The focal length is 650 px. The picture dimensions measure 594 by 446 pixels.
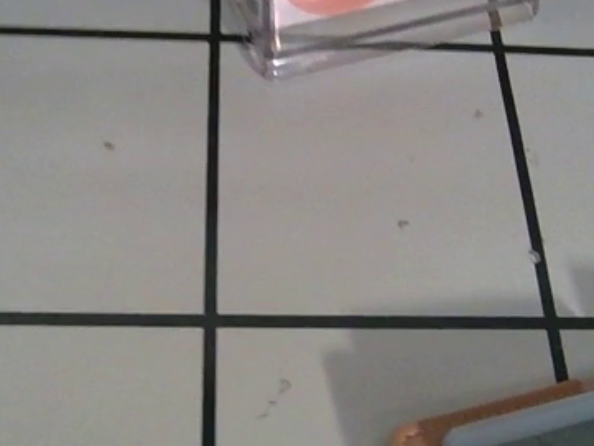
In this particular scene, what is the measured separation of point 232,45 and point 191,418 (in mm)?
125

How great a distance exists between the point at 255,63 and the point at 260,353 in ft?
0.32

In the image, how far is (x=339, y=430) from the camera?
172 millimetres

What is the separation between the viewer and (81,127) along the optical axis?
0.20 m

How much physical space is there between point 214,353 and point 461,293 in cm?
7.4

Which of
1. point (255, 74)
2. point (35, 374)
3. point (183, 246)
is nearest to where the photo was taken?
point (35, 374)

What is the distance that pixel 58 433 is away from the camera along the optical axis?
16.3cm

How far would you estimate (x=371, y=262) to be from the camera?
19.5 cm

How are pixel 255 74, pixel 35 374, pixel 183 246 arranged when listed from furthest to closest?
pixel 255 74 > pixel 183 246 > pixel 35 374

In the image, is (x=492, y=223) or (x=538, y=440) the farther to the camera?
(x=492, y=223)

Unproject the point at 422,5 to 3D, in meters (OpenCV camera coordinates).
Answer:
(0.044, -0.077, 0.239)

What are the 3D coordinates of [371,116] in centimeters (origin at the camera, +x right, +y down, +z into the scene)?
(2.4, -3.5, 21.7)

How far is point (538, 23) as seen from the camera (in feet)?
0.80

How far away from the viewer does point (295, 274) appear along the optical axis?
19.0 cm

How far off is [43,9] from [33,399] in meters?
0.13

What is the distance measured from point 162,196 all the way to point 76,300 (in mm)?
40

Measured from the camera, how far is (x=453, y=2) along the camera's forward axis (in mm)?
242

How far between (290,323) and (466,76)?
10.9 cm

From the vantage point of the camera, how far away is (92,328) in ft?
0.58

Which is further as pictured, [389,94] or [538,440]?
[389,94]

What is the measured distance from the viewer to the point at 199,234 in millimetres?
192

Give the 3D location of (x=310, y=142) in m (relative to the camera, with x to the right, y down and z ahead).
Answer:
(0.004, -0.026, 0.210)

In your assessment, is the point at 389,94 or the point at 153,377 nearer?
the point at 153,377
